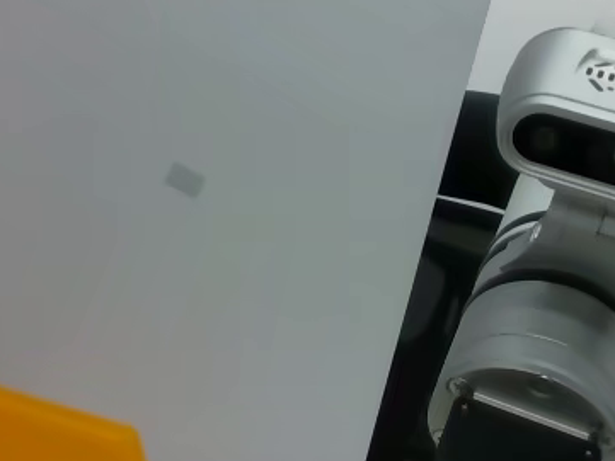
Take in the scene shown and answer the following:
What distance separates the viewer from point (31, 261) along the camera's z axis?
0.852m

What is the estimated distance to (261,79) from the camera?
838mm

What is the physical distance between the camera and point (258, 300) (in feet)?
2.787

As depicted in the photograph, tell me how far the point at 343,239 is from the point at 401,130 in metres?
0.099

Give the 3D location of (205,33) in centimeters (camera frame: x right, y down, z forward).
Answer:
(-8.3, -16.1, 83.6)

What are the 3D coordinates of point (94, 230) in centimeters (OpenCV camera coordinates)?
(-17.6, 0.0, 85.0)

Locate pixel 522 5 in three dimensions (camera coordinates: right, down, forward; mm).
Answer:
(428, -452, 2128)

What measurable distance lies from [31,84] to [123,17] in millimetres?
94

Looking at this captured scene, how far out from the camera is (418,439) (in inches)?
68.27

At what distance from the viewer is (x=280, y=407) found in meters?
0.854

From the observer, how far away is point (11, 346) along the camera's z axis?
2.815ft

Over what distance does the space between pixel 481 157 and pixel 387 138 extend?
0.970 metres

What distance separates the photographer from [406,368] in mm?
1780

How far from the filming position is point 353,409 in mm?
852

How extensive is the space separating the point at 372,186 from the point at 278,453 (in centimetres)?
23.3

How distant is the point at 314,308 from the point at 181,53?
0.771 feet

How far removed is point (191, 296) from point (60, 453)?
26.4 cm

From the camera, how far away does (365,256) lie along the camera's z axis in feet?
2.771
